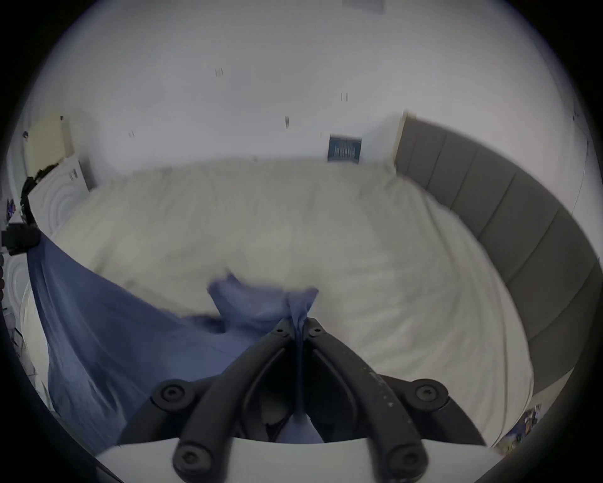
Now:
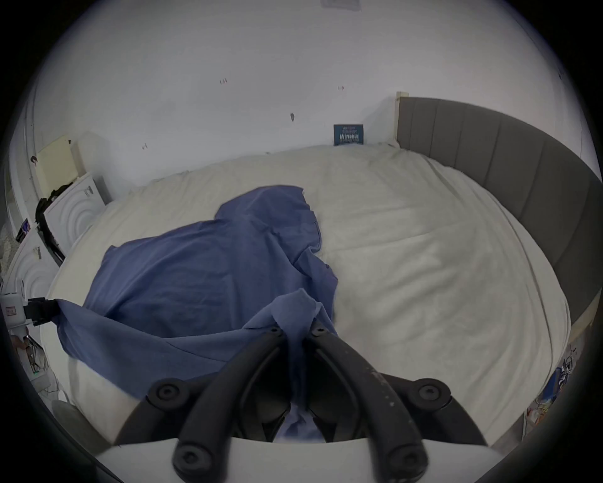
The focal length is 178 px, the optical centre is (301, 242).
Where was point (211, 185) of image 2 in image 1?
[187, 195]
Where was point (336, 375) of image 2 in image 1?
on the gripper
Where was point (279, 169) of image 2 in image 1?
[261, 187]
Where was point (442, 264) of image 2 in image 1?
[411, 340]
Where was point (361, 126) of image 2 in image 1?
[359, 142]
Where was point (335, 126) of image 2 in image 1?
[332, 138]
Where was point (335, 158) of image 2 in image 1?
[325, 179]
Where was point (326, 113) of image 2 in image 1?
[323, 122]
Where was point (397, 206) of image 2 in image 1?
[379, 259]
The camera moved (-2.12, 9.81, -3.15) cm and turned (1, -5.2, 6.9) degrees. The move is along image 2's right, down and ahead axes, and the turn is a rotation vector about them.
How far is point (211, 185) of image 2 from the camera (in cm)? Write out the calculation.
In image 1: (187, 195)
Lens distortion: too large to triangulate
Estimated depth ≈ 55.2 cm
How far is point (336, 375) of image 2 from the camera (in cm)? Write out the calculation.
In image 1: it moves with the camera, so can't triangulate
Estimated depth ≈ 5.6 cm
